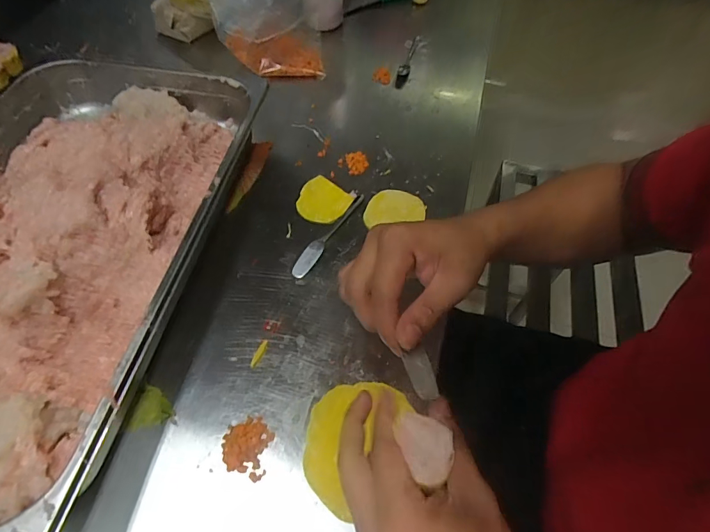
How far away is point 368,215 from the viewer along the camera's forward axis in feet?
1.625

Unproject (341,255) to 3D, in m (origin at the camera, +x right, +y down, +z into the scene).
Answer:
(-0.016, -0.012, 0.466)

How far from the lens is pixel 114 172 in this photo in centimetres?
39.5

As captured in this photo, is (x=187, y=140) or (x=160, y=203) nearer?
(x=160, y=203)

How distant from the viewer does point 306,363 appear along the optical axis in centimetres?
39.3

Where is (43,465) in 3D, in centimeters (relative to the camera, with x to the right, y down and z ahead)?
(-23.6, 15.1, 30.7)

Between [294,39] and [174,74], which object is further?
[294,39]

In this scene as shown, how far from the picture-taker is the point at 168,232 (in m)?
0.401

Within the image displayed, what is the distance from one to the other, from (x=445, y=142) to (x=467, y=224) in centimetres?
158.5

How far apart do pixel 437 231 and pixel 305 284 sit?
0.197 meters

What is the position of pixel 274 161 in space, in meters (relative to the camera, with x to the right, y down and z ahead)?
(-0.130, -0.167, 0.650)

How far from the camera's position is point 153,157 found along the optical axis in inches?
16.88

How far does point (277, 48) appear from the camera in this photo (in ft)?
2.107

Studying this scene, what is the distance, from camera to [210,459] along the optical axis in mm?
343

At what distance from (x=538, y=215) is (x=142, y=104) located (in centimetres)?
49.4

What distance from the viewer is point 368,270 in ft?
0.950

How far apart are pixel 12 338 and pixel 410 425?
1.121 ft

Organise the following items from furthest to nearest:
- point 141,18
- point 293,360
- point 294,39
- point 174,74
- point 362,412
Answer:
point 141,18 > point 294,39 > point 174,74 > point 293,360 > point 362,412

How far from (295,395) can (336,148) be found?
1.015 m

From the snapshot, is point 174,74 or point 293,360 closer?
point 293,360

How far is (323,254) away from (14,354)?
0.955 feet

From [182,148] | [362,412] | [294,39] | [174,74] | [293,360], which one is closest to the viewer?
[362,412]

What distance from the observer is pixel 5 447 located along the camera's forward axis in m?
0.309
